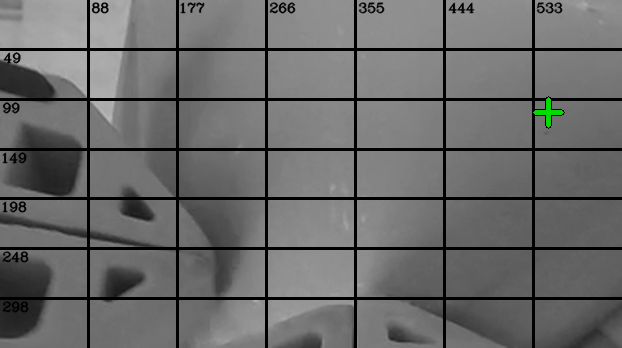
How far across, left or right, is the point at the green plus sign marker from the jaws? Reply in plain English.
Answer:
1.9 cm right to line up with the point at the green plus sign marker.
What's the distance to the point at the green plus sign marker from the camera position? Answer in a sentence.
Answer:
The point at the green plus sign marker sits about 7.6 cm away.
